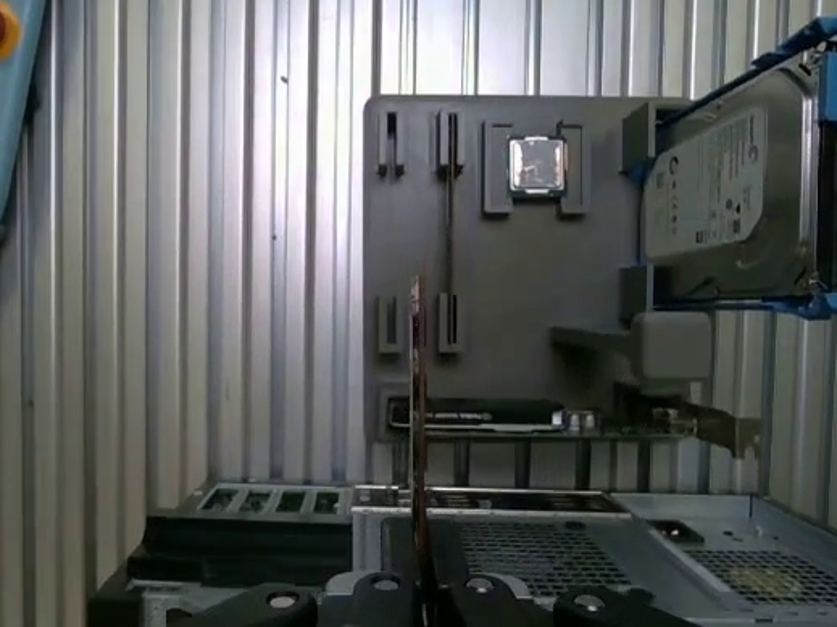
* **true width of the square silver processor chip:** 3.4 cm
* **measured depth of the square silver processor chip:** 38.1 cm
